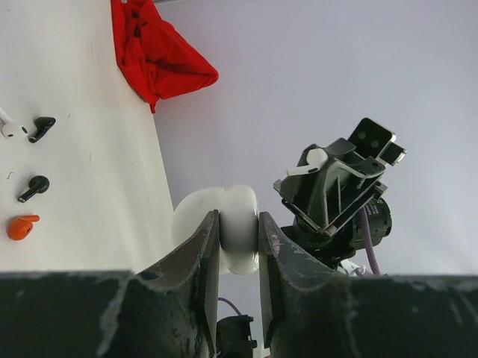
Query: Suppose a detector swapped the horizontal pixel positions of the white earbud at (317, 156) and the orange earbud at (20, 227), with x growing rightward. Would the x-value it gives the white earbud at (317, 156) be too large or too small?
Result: too small
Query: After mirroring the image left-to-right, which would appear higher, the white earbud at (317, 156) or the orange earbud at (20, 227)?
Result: the white earbud
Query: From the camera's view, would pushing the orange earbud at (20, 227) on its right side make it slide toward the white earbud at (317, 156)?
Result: no
